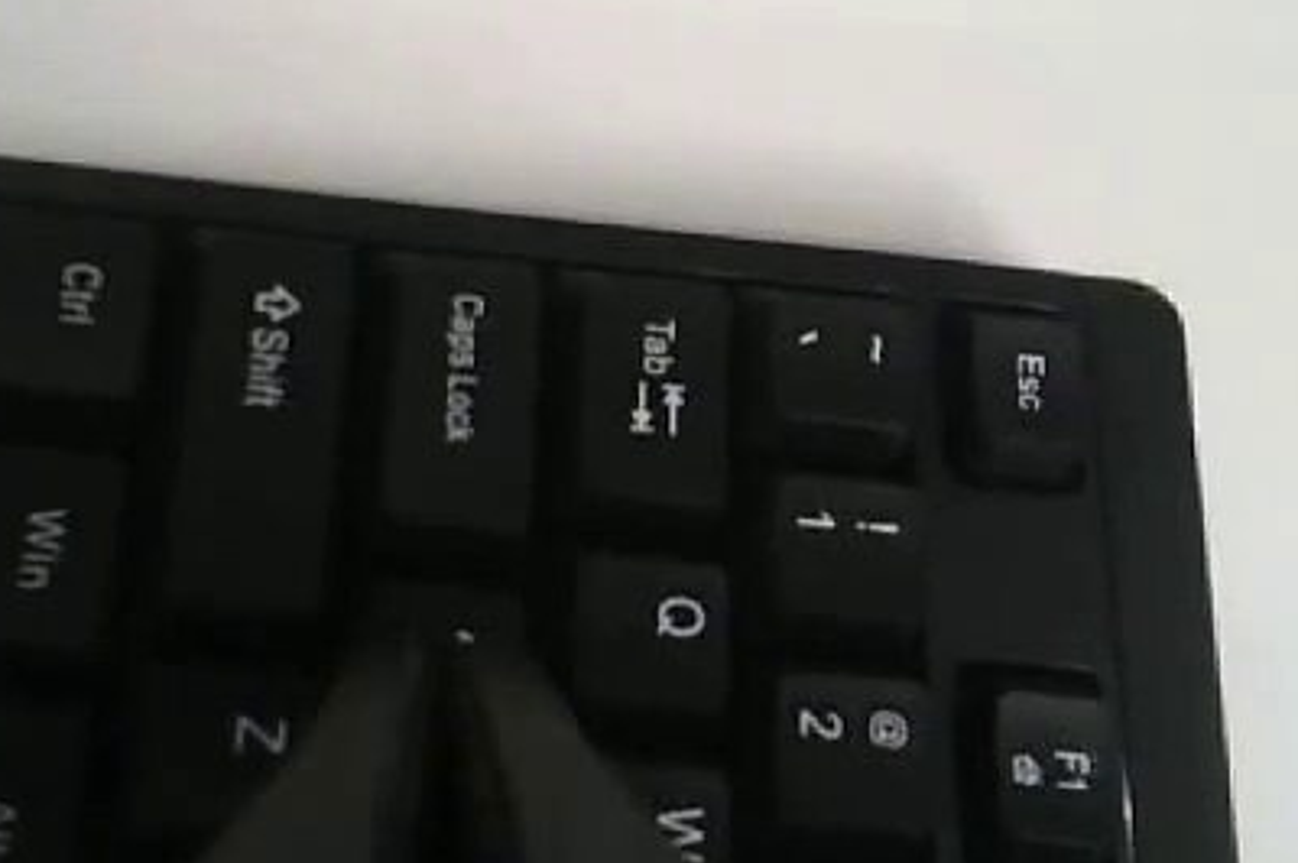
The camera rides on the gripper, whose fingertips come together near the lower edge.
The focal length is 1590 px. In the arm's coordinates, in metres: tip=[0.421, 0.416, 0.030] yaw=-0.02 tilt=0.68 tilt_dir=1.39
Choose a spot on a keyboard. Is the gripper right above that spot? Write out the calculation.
Keyboard: pixel (835, 523)
Spot straight below the gripper: (373, 854)
Error right in the image ≈ 0.041 m
Error up in the image ≈ 0.030 m
Image right, in the arm's axes = (cos(yaw), sin(yaw)) = (cos(-0.02), sin(-0.02)) = (1.000, -0.020)
Image up, in the arm's axes = (-sin(yaw), cos(yaw)) = (0.020, 1.000)
Move = error right × image right + error up × image up = 0.041 × (1.000, -0.020) + 0.030 × (0.020, 1.000) = (0.042, 0.029) m
Goal = tip + move = (0.421, 0.416) + (0.042, 0.029) = (0.463, 0.445) m
Distance to move = √(0.042² + 0.029²) = 0.051 m
Lined up (within 0.02 m)? 0.051 ≥ 0.02, so no
